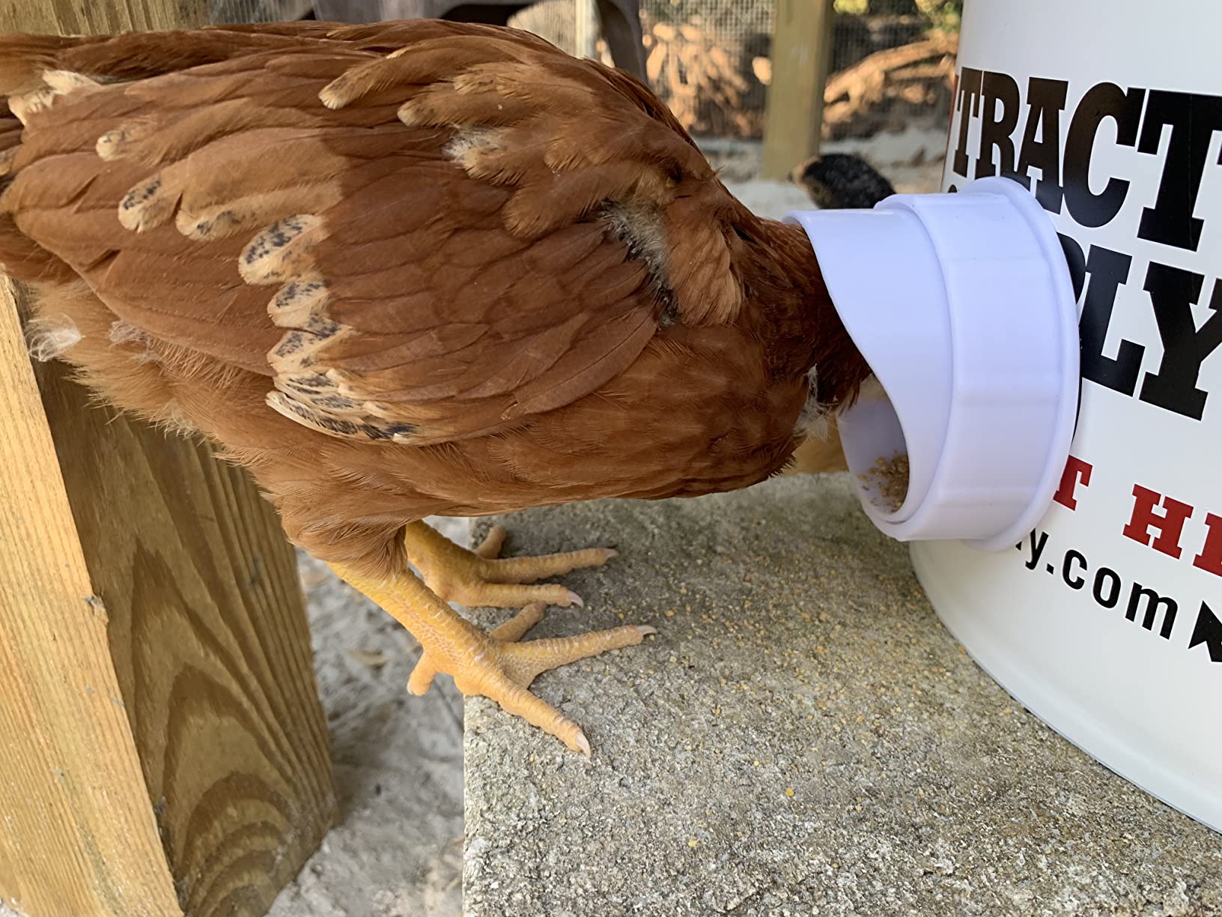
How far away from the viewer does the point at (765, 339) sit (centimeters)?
36.0 cm
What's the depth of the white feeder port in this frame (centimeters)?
34.8 cm
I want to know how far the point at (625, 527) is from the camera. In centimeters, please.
46.8 cm
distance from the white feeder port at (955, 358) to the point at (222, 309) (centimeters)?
19.9 cm
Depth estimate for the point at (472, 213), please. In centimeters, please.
31.0 cm
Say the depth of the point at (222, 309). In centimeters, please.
30.5 cm
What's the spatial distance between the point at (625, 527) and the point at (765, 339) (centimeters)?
13.1 cm
